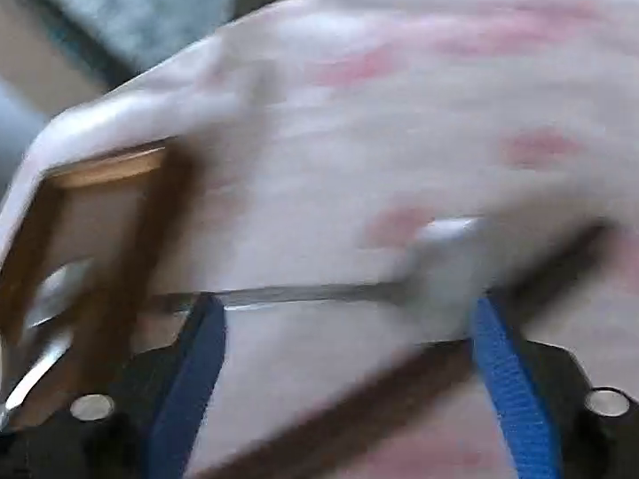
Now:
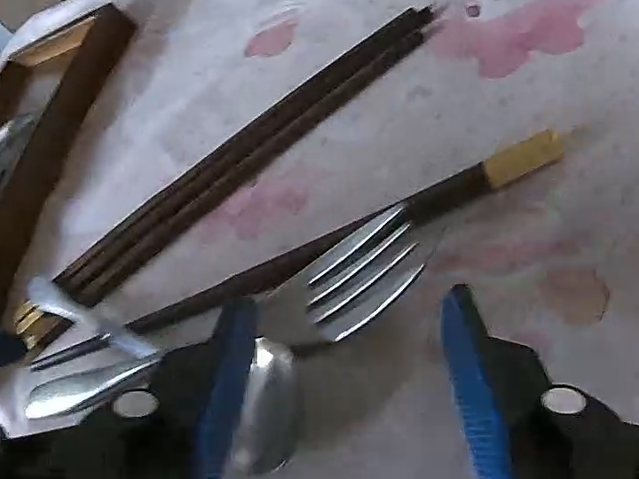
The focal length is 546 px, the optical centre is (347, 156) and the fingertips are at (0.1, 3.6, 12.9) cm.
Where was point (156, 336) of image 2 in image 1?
out of view
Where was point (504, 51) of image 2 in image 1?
out of view
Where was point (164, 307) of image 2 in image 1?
out of view
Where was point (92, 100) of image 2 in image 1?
[157, 258]
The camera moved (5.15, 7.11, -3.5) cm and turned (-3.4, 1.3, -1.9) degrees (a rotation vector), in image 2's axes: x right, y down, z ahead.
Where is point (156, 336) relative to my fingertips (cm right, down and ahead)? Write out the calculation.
In image 1: out of view, so can't triangulate
Depth ≈ 18.9 cm
Right of the camera ≈ -7.2 cm
Down from the camera ≈ 6.8 cm
From the fingertips = (right, down, depth) - fingertips = (-7.2, 6.8, 18.9) - (0.1, 3.6, 12.9) = (-7.3, 3.2, 6.0) cm
If I closed now, would that point be between the fingertips? no
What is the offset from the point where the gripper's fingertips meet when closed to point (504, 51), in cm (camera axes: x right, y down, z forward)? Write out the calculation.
In image 1: out of view, so can't triangulate
Depth ≈ 17.9 cm
Right of the camera ≈ 5.4 cm
Down from the camera ≈ -3.6 cm
From the fingertips = (right, down, depth) - fingertips = (5.4, -3.6, 17.9) - (0.1, 3.6, 12.9) = (5.3, -7.2, 5.0) cm
If I closed now, would that point be between the fingertips? no
